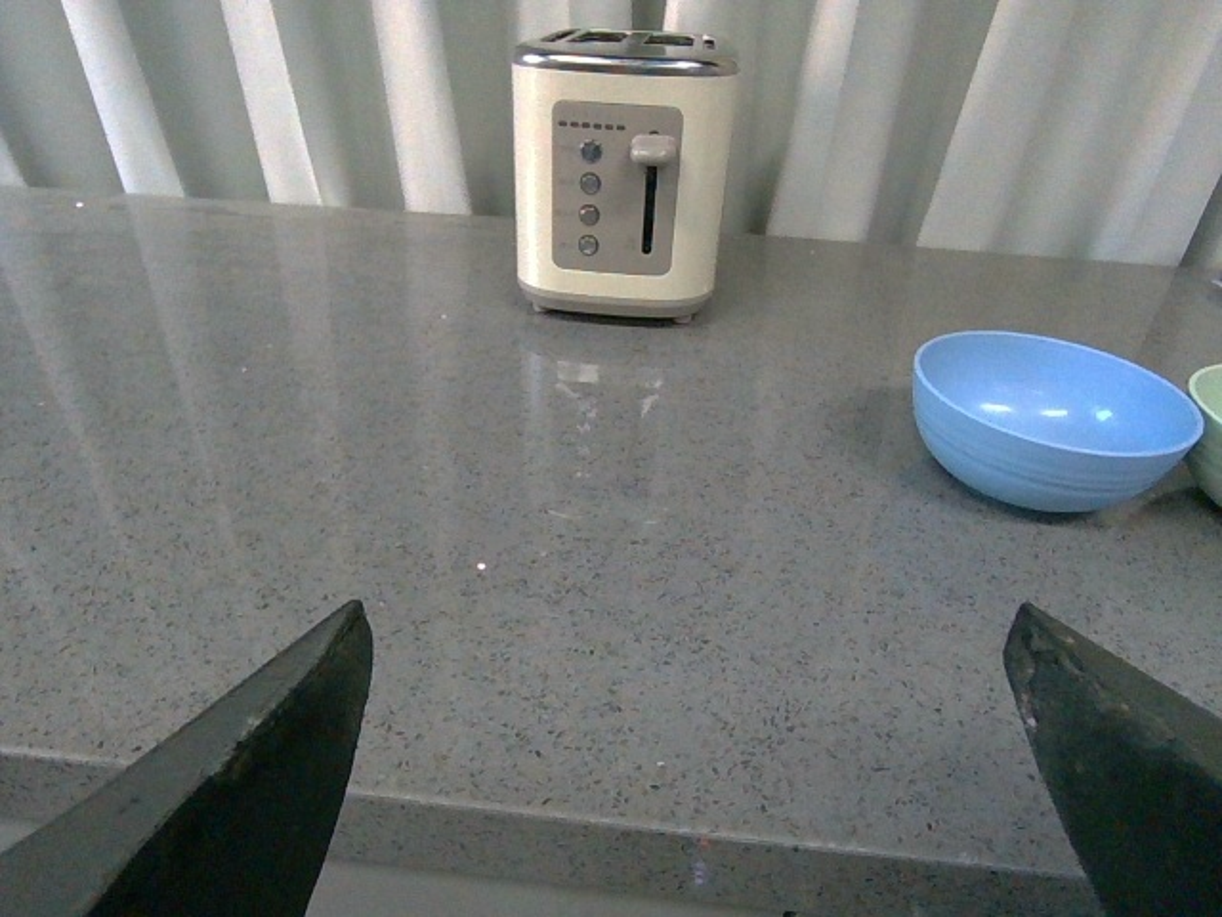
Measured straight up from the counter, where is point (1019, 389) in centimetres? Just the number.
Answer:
3.0
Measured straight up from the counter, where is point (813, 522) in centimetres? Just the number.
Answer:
0.0
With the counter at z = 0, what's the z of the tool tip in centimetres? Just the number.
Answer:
14.8
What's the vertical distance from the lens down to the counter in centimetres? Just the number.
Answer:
22.0
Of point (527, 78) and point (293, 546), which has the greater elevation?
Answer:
point (527, 78)
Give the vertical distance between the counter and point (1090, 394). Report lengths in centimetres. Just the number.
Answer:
3.8
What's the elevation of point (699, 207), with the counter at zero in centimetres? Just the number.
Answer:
9.3
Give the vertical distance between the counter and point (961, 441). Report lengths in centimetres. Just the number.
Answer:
4.1
